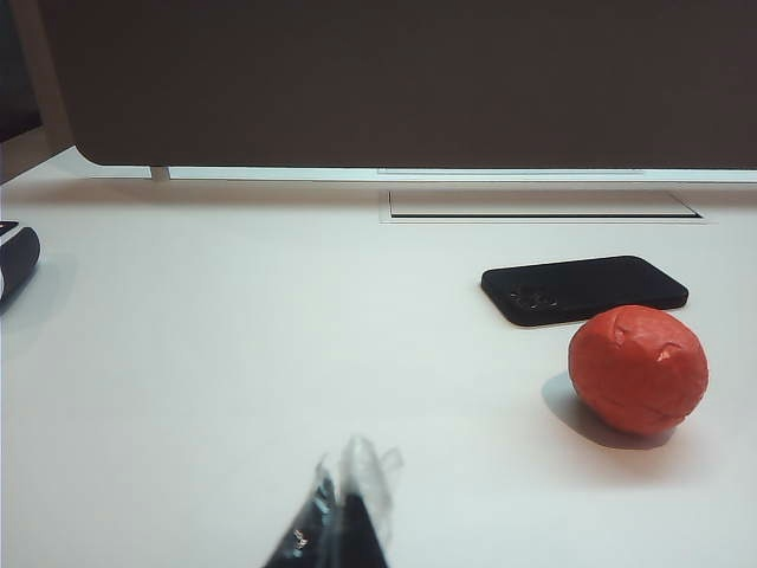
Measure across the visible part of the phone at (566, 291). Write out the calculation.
Physical span ≈ 17.0 cm
Opposite edges: (492, 299), (676, 280)
Apparent span = √((676 - 492)² + (299 - 280)²) = 185 px
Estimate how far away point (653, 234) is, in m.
0.598
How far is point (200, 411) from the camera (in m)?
0.339
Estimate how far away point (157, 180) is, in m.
0.738
